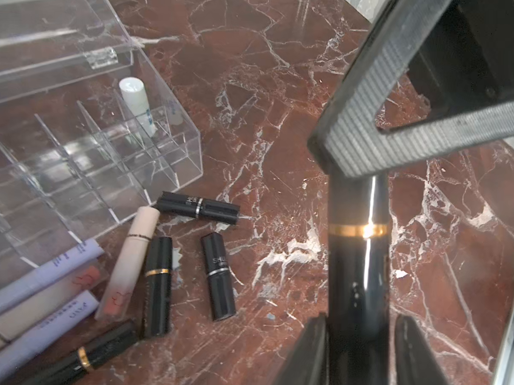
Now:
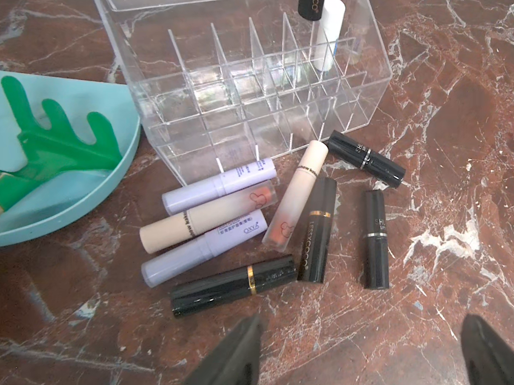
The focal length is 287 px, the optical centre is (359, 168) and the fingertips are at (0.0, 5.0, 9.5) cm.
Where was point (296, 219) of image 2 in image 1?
[132, 285]
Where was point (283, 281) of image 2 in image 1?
[122, 346]
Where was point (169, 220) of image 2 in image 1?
out of view
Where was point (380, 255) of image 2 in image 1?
[223, 288]
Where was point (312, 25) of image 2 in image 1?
[118, 102]
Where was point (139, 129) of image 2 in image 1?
out of view
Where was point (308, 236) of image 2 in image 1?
[146, 296]
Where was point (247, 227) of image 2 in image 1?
[74, 311]
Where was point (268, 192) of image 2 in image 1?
[95, 270]
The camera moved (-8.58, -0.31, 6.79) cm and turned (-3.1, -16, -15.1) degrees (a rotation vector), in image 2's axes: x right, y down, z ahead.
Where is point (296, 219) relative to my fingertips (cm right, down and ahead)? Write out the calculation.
Same point in image 1: (132, 285)
Lens distortion: small
Corrected for the turn = (132, 285) rotated by (3.1, 16, 15.1) degrees = (227, 208)
Disparity in x = 227 − 296 = -69 px
Pixels from centre = 227 − 359 = -132 px
Depth = (focal length × move right − pixels from centre × move ahead) ÷ disparity = (287 × (-8.58) − (-132) × 6.79) ÷ (-69) = (-2462.46 − (-896.28)) ÷ (-69) = -1566.18 ÷ (-69) = 22.7 cm
Right of the camera ≈ -5.0 cm
Down from the camera ≈ 3.7 cm
From the fingertips = (right, down, depth) − fingertips = (-5.0, 3.7, 22.7) − (0.0, 5.0, 9.5) = (-5.0, -1.3, 13.2) cm
Between the fingers? no
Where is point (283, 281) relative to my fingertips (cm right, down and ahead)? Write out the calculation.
Same point in image 1: (122, 346)
Lens distortion: small
Corrected for the turn = (122, 346) rotated by (3.1, 16, 15.1) degrees = (210, 252)
Disparity in x = 210 − 283 = -73 px
Pixels from centre = 210 − 359 = -149 px
Depth = (focal length × move right − pixels from centre × move ahead) ÷ disparity = (287 × (-8.58) − (-149) × 6.79) ÷ (-73) = (-2462.46 − (-1011.71)) ÷ (-73) = -1450.75 ÷ (-73) = 19.9 cm
Right of the camera ≈ -5.3 cm
Down from the camera ≈ 7.3 cm
From the fingertips = (right, down, depth) − fingertips = (-5.3, 7.3, 19.9) − (0.0, 5.0, 9.5) = (-5.3, 2.3, 10.4) cm
Between the fingers? no
